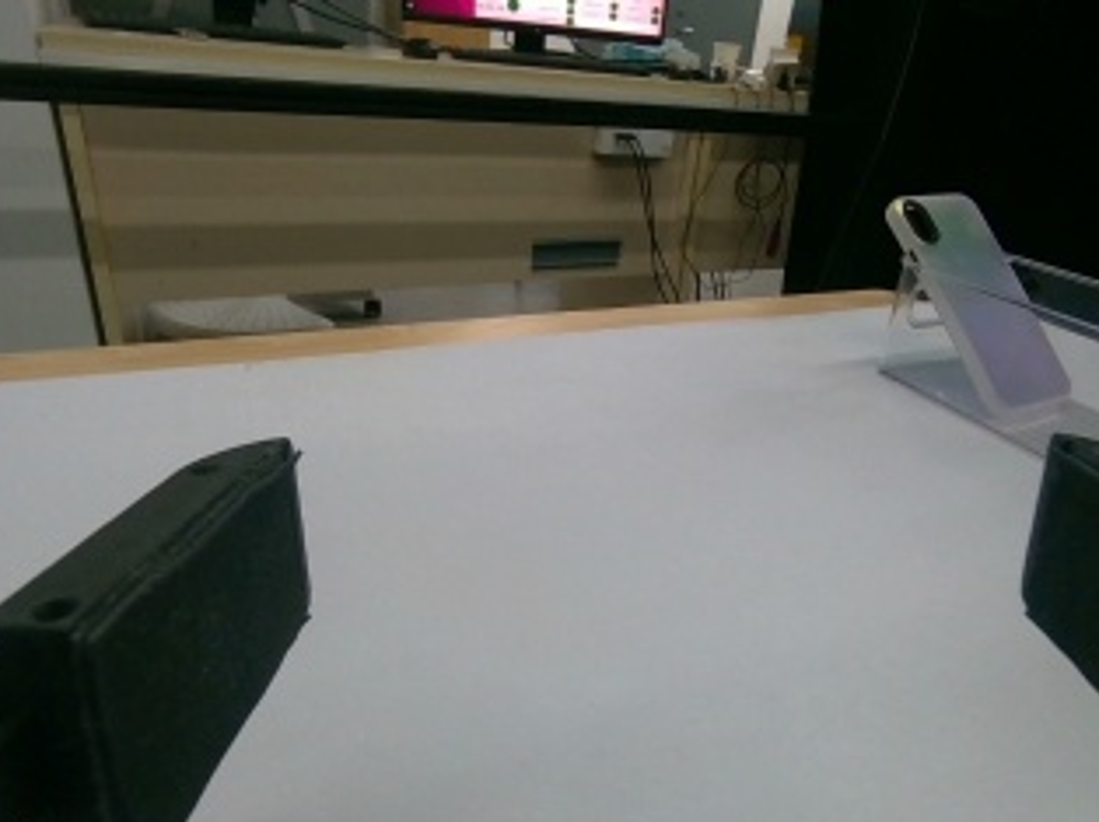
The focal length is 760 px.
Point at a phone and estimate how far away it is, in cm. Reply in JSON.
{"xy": [939, 225], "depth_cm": 46.2}
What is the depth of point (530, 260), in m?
1.584
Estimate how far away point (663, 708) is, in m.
0.218
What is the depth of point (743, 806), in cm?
19.1
